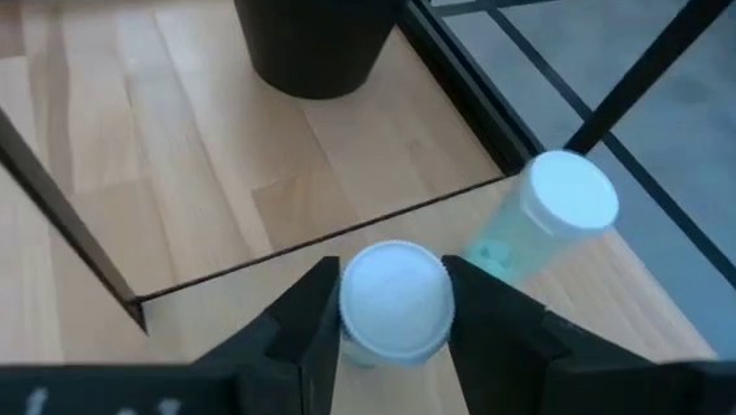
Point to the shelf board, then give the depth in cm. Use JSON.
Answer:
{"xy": [614, 294], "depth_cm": 17.9}

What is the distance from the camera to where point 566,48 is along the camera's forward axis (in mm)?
1849

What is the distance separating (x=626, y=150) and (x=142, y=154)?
5.678ft

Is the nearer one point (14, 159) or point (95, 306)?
point (14, 159)

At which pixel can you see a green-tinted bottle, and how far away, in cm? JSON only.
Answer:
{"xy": [559, 207], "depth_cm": 12.0}

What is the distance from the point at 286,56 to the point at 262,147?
0.053 metres

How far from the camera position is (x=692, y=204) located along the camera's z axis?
149.3 cm

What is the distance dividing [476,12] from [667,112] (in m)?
0.888

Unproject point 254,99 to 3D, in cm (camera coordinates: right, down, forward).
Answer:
(-7.1, -6.7, 26.0)

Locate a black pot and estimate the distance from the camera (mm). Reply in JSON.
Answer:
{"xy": [315, 27], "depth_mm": 215}

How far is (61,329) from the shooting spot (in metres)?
0.174

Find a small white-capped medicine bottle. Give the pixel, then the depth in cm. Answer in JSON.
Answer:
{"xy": [393, 301], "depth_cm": 9.5}

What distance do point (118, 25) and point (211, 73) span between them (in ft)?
0.246

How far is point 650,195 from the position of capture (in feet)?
4.851

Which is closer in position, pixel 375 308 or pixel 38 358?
pixel 375 308

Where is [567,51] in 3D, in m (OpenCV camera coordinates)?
(0.863, -0.676, 1.845)

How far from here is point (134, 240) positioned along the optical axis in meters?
0.200

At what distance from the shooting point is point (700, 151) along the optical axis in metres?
1.646

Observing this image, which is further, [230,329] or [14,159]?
[230,329]

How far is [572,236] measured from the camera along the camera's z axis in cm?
12.4

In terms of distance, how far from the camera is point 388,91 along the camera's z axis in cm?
28.4
